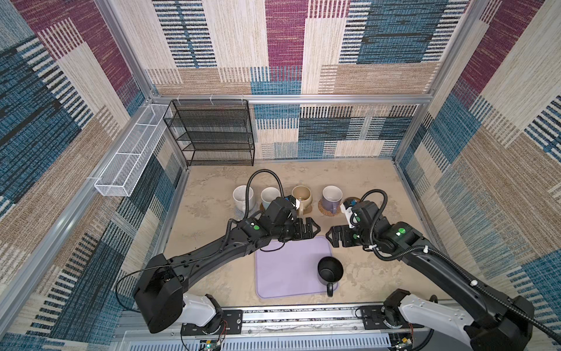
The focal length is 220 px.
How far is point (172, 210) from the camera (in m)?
1.09
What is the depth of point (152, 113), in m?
0.93
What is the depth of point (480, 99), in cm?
73.0
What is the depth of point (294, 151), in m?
1.22
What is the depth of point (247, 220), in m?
0.59
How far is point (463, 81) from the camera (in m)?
0.80
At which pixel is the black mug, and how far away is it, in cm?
(330, 269), 83.8 cm
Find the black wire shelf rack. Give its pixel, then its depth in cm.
(207, 132), 111.5 cm
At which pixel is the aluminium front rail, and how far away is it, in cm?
(333, 327), 74.0 cm
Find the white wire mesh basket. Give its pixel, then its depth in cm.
(139, 143), 81.4 cm
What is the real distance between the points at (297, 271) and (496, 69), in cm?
92.1
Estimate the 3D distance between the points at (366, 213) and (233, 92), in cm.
73.5
